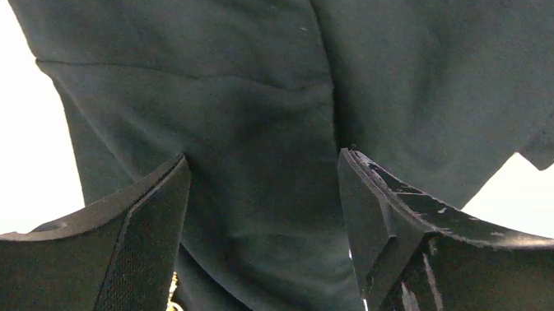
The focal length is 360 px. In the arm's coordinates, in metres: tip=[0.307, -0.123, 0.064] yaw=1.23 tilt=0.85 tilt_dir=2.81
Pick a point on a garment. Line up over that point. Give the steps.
Garment: at (251, 43)
Where the gripper would land: (268, 154)
Gap right in the image ≈ -0.008 m
Gap up in the image ≈ 0.051 m
Image right, in the arm's axes = (cos(yaw), sin(yaw)) = (cos(1.23), sin(1.23)) = (0.334, 0.942)
Image up, in the arm's axes = (-sin(yaw), cos(yaw)) = (-0.942, 0.334)
Move = gap right × image right + gap up × image up = -0.008 × (0.334, 0.942) + 0.051 × (-0.942, 0.334) = (-0.051, 0.009) m
Goal = tip + move = (0.307, -0.123) + (-0.051, 0.009) = (0.256, -0.114) m
Length of the move = √((-0.051)² + 0.009²) = 0.052 m
Lined up before moving (within 0.02 m)? 0.052 ≥ 0.02, so no
